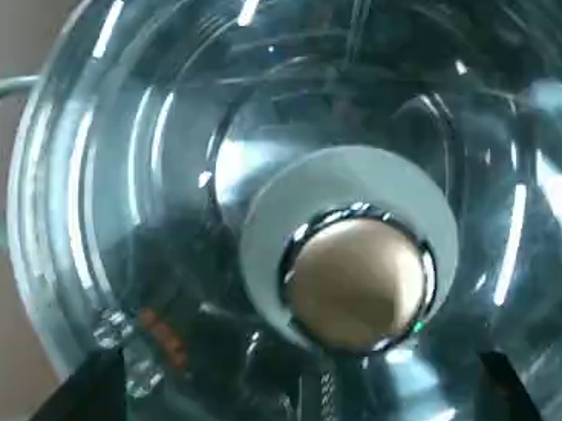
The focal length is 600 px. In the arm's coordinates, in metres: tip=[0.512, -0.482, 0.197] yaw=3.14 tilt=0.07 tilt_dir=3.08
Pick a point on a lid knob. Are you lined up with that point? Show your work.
Lid knob: at (360, 276)
Where the gripper would land: (303, 345)
Offset right in the picture ≈ 0.015 m
Offset up in the picture ≈ 0.021 m
Picture right, in the arm's axes = (cos(yaw), sin(yaw)) = (cos(3.14), sin(3.14)) = (-1.000, 0.002)
Picture up, in the arm's axes = (-sin(yaw), cos(yaw)) = (-0.002, -1.000)
Move = offset right * picture right + offset up * picture up = 0.015 * (-1.000, 0.002) + 0.021 * (-0.002, -1.000) = (-0.015, -0.021) m
Goal = tip + move = (0.512, -0.482) + (-0.015, -0.021) = (0.497, -0.503) m
Length of the move = sqrt((-0.015)^2 + (-0.021)^2) = 0.026 m
Lined up (within 0.02 m)? 0.026 >= 0.02, so no
